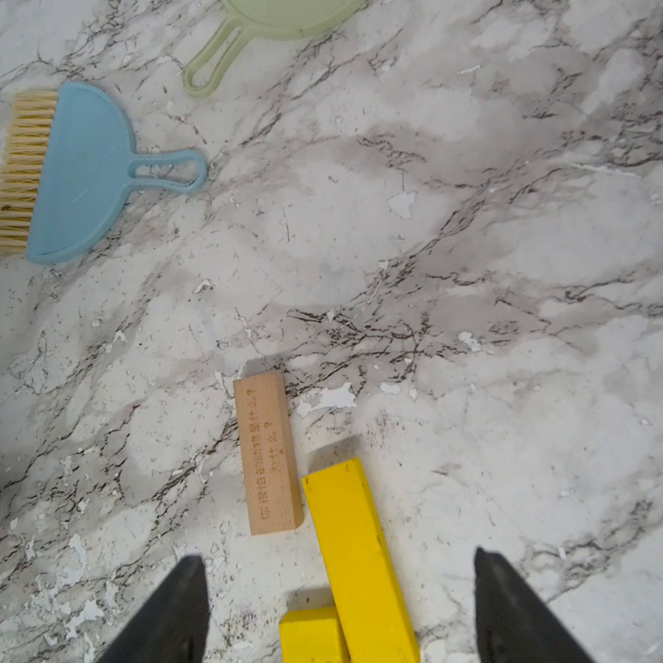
In the real world, how wide is the wooden block at (x=275, y=505)?
Around 28mm across.
The wooden block at (x=275, y=505) vs the blue brush, which is nearer the lens?
The wooden block is nearer the lens.
